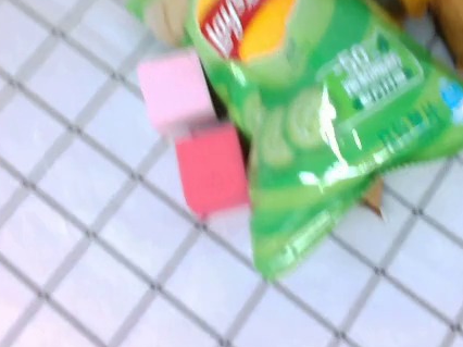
how wide the pink cube seen at <172, 81> is in meters?
Answer:
0.036 meters
depth from camera for the green chip bag
(in meters)
Answer:
0.326 meters
